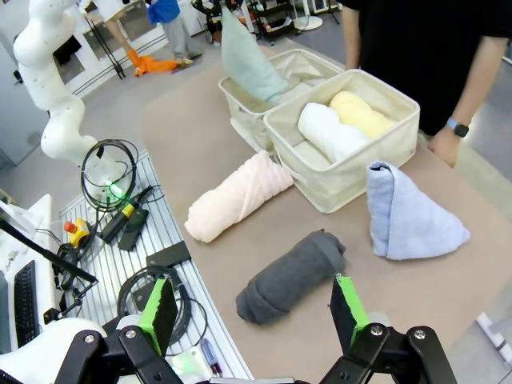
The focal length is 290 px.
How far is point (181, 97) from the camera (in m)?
1.018
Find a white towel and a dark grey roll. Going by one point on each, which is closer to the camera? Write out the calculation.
White towel: pixel (260, 179), depth ≈ 60.4 cm
Dark grey roll: pixel (273, 292), depth ≈ 45.0 cm
Compare the depths: 45.0 < 60.4
Closer to the camera: dark grey roll
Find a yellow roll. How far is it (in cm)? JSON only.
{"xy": [353, 110], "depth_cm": 61.7}
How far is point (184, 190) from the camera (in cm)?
73.1
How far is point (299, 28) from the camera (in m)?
2.894
